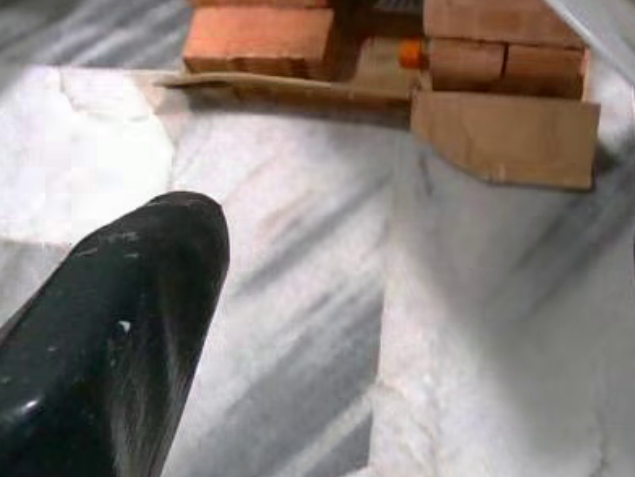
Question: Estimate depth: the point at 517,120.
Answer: 77.5 centimeters.

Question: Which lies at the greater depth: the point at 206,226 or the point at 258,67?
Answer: The point at 258,67.

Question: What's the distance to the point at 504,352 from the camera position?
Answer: 73.5 centimeters.

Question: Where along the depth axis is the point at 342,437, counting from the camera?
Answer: 73.7 centimeters.

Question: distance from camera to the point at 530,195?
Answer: 79.9 centimeters.

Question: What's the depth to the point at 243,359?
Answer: 79.1 centimeters.

